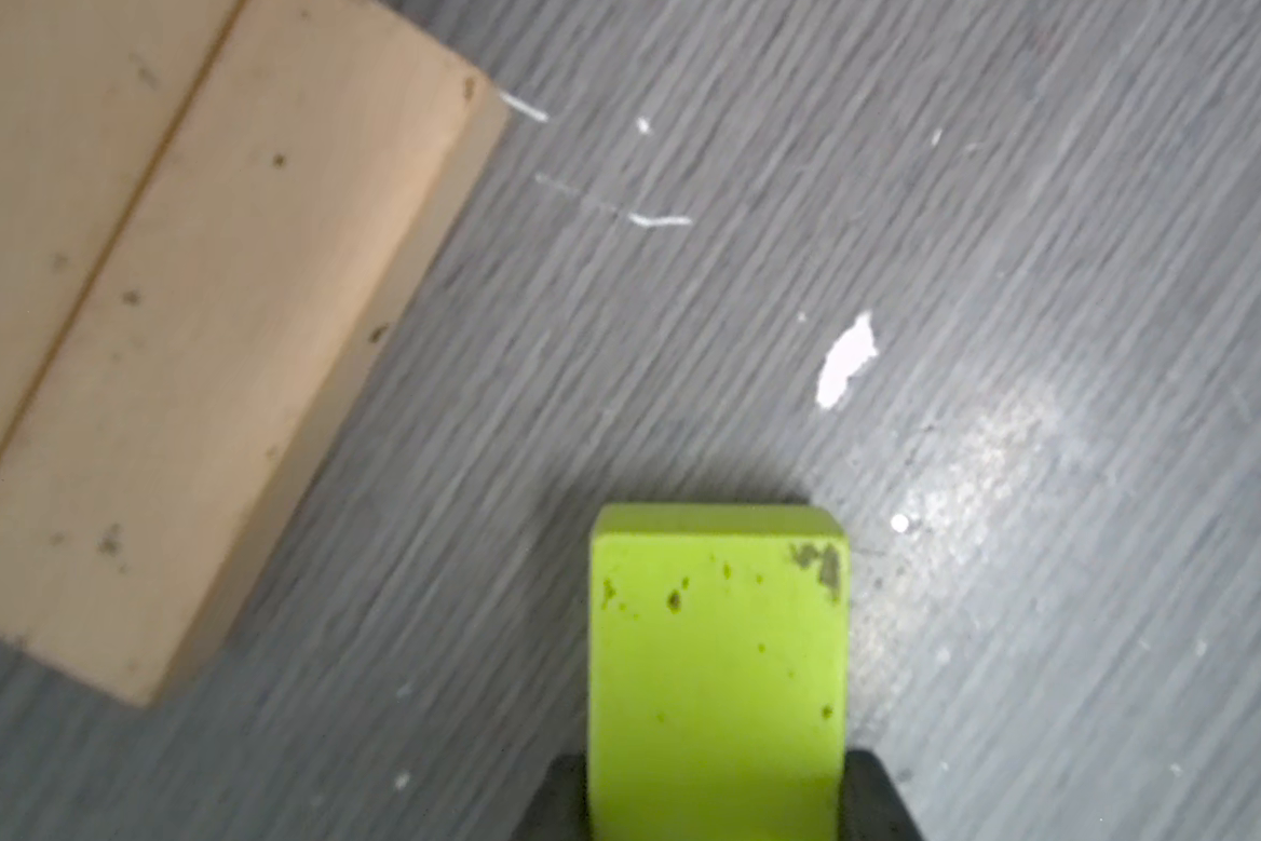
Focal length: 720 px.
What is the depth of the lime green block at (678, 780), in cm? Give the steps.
Actual size ≈ 2.8 cm
Opposite edges: (588, 780), (839, 781)
Size in the image = √((839 - 588)² + (781 - 780)²) = 251 px
Depth = focal length × actual size / size in the image = 720 × 2.8 / 251 = 8.0 cm
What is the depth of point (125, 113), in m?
0.073
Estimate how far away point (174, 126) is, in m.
0.074
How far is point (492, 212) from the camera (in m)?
0.092
